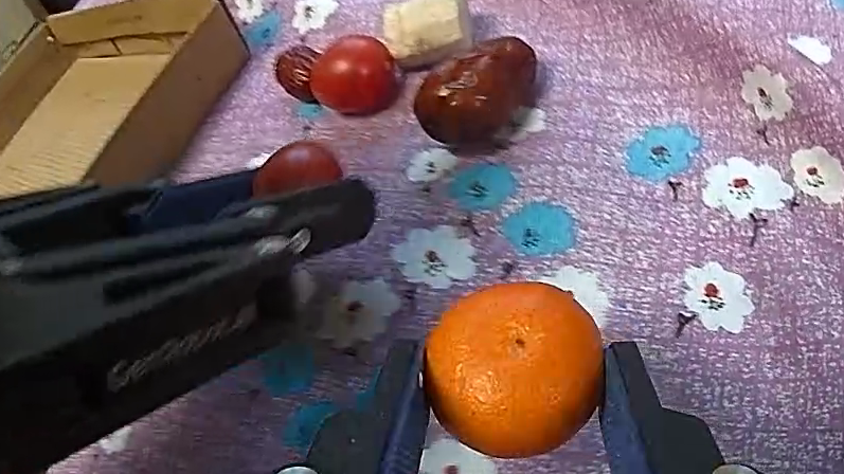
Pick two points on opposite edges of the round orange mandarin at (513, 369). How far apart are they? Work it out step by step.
Real span ≈ 3.3 cm
Opposite edges: (513, 283), (513, 458)
Apparent span = 458 - 283 = 175 px
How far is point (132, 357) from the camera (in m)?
0.088
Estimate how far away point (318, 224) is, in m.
0.166
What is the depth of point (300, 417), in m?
0.172
